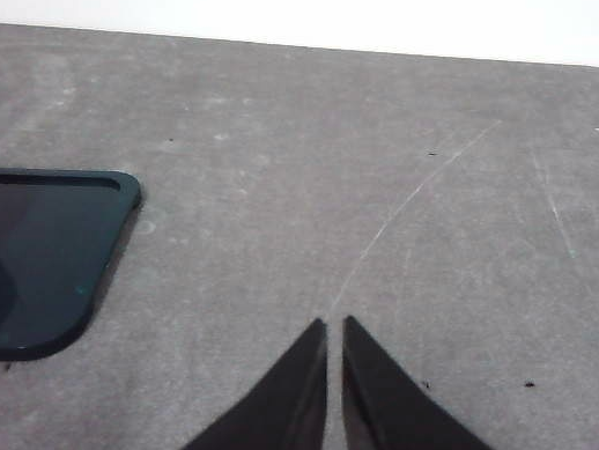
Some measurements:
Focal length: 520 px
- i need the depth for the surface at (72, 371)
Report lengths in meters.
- I'd say 0.252 meters.
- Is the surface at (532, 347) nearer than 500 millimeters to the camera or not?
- yes
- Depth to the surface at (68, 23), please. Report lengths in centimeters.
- 67.3 centimeters, roughly.
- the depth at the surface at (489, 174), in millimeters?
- Depth: 429 millimeters.
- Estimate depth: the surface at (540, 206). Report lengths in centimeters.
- 39.2 centimeters or so.
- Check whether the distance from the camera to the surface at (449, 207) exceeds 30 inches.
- no
